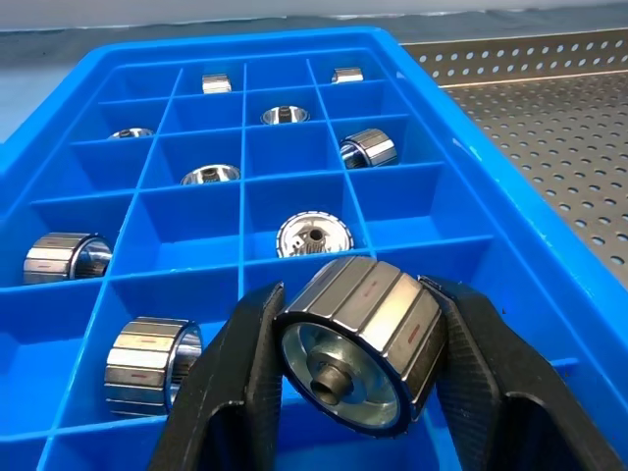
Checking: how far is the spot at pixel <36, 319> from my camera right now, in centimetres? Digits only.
15.1
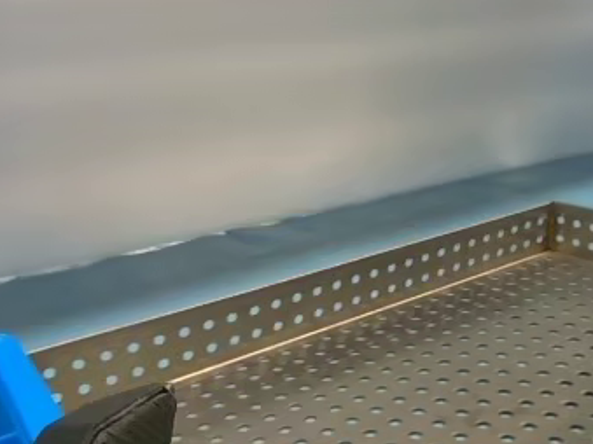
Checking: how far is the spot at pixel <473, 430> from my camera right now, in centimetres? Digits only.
32.4
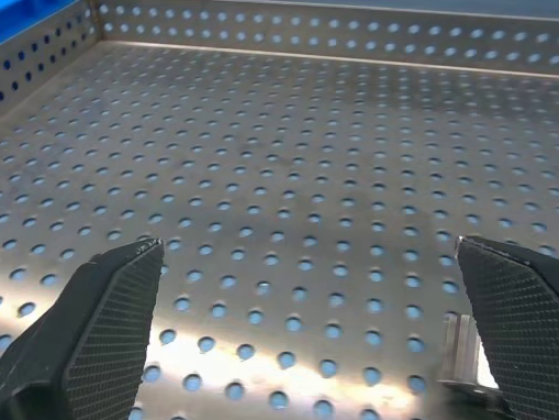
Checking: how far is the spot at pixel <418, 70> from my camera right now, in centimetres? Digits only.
37.3
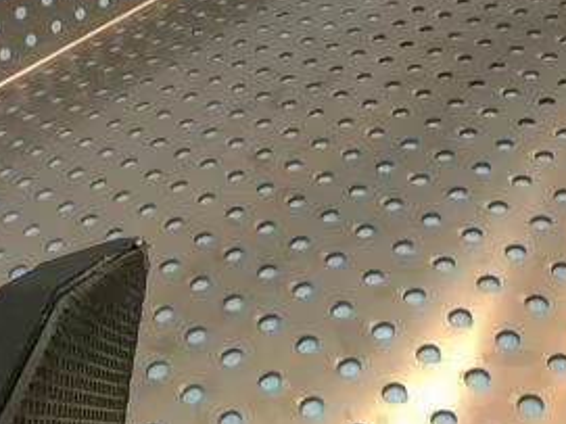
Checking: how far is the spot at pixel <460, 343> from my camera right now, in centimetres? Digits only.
23.4
